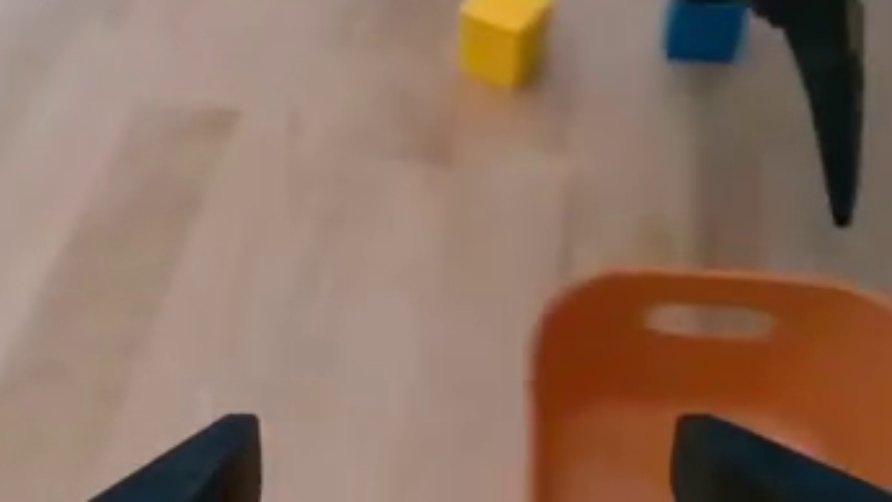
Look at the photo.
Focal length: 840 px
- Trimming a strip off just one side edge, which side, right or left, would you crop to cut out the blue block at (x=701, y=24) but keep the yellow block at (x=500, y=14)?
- right
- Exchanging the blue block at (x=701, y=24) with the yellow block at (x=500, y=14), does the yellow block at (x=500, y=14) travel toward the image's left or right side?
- right
